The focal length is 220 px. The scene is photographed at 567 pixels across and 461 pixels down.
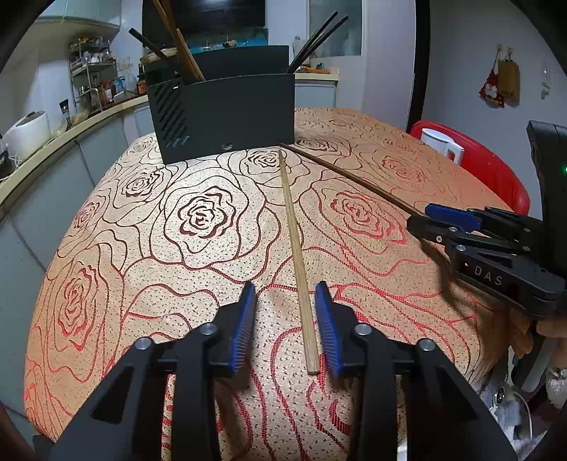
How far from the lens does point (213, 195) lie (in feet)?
0.704

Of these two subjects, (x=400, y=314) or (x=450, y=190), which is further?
(x=450, y=190)

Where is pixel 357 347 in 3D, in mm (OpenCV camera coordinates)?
(28, 42, 71)

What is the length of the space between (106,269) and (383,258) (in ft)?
0.741

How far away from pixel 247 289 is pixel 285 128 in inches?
10.52

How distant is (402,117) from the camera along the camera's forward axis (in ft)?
2.971

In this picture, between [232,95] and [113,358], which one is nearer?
[113,358]

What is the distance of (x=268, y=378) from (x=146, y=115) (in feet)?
4.124

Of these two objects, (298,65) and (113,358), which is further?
(298,65)

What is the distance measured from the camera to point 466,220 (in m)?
0.140

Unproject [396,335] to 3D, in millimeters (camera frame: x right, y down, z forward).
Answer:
(66, 58, 106)

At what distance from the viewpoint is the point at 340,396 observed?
0.083m

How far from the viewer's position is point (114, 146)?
2.525 ft

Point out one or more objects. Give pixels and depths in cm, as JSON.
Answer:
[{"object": "rose-patterned tablecloth", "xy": [198, 220], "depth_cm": 18.4}, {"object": "light wooden chopstick", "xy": [295, 255], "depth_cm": 15.4}]

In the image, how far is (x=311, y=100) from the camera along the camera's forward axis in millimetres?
1036

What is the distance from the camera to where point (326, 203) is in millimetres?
202

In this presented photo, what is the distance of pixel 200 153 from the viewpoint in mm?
294

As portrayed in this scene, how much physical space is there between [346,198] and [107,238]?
24.7 cm
